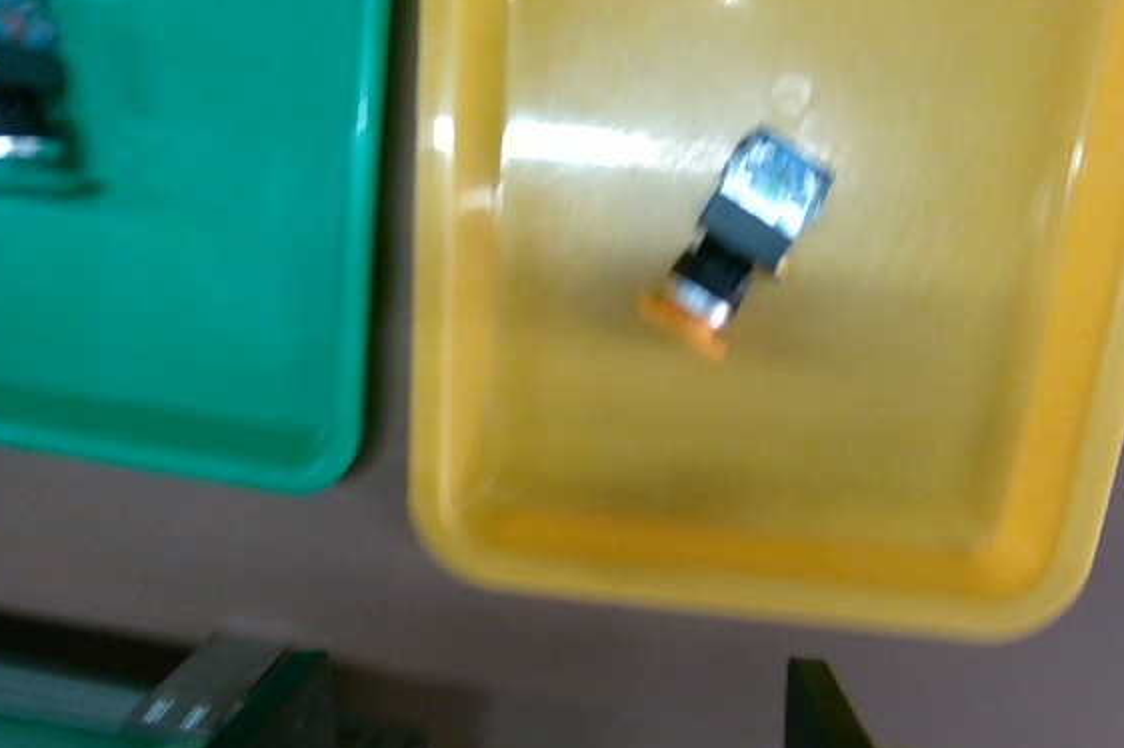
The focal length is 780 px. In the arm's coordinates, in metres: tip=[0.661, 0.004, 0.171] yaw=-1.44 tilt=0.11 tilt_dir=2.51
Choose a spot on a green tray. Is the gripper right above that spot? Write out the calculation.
Green tray: at (169, 323)
Where the gripper would land: (618, 460)
Offset right in the picture ~ -0.191 m
Offset up in the picture ~ 0.058 m
Picture right, in the arm's axes = (cos(yaw), sin(yaw)) = (cos(-1.44), sin(-1.44)) = (0.130, -0.991)
Picture up, in the arm's axes = (-sin(yaw), cos(yaw)) = (0.991, 0.130)
Move = offset right * picture right + offset up * picture up = -0.191 * (0.130, -0.991) + 0.058 * (0.991, 0.130) = (0.033, 0.197) m
New position = tip + move = (0.661, 0.004) + (0.033, 0.197) = (0.694, 0.201) m
Length of the move = sqrt(0.033**2 + 0.197**2) = 0.200 m
Lined up (within 0.02 m)? 0.200 >= 0.02, so no
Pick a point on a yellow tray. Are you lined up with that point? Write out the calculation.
Yellow tray: at (895, 457)
Where the gripper would land: (618, 460)
Offset right in the picture ~ 0.113 m
Offset up in the picture ~ 0.003 m
Picture right, in the arm's axes = (cos(yaw), sin(yaw)) = (cos(-1.44), sin(-1.44)) = (0.130, -0.991)
Picture up, in the arm's axes = (-sin(yaw), cos(yaw)) = (0.991, 0.130)
Move = offset right * picture right + offset up * picture up = 0.113 * (0.130, -0.991) + 0.003 * (0.991, 0.130) = (0.018, -0.112) m
New position = tip + move = (0.661, 0.004) + (0.018, -0.112) = (0.679, -0.108) m
Length of the move = sqrt(0.018**2 + (-0.112)**2) = 0.113 m
Lined up (within 0.02 m)? 0.113 >= 0.02, so no
